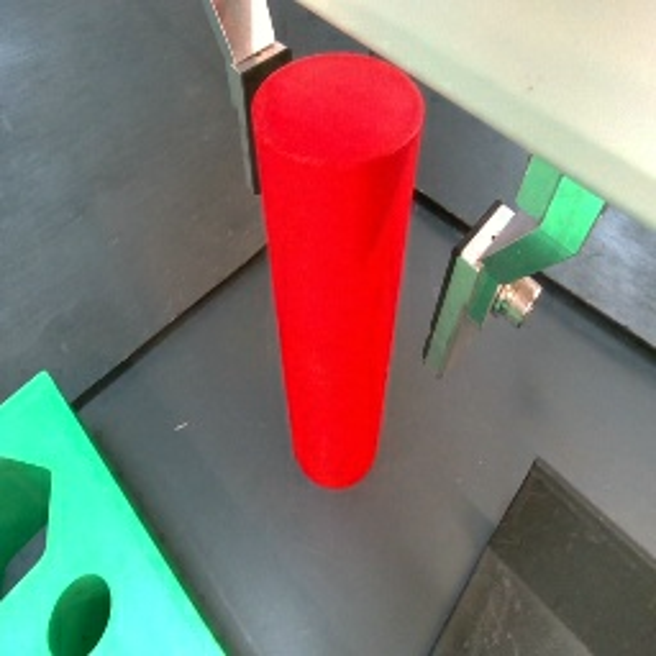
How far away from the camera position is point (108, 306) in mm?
246

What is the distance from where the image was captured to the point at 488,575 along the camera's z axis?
187 mm

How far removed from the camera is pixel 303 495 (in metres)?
0.215

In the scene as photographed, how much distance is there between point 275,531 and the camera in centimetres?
20.6

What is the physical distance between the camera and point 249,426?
0.236 m

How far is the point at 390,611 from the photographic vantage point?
18.7 cm

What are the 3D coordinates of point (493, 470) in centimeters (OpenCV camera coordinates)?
(9.5, 5.7, 21.9)

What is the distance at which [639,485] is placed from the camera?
212 millimetres

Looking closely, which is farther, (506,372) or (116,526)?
(506,372)

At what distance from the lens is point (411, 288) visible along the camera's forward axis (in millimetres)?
286

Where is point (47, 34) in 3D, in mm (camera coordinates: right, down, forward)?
(-158, -129, 230)

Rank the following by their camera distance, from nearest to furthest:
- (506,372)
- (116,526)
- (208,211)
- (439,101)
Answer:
(116,526), (506,372), (208,211), (439,101)

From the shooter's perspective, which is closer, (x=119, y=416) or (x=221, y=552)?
(x=221, y=552)

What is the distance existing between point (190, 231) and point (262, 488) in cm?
13.9

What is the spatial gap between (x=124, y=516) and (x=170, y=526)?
0.051 metres

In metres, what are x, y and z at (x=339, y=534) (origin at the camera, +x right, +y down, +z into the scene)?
(0.010, 0.078, 0.205)

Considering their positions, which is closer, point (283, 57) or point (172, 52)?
point (283, 57)

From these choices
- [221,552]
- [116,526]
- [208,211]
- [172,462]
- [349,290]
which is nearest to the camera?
[349,290]

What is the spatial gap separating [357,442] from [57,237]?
19.4cm

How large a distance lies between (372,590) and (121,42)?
0.280m

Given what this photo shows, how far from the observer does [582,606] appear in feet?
0.564

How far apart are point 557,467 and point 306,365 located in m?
0.156

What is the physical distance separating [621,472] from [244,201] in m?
0.264
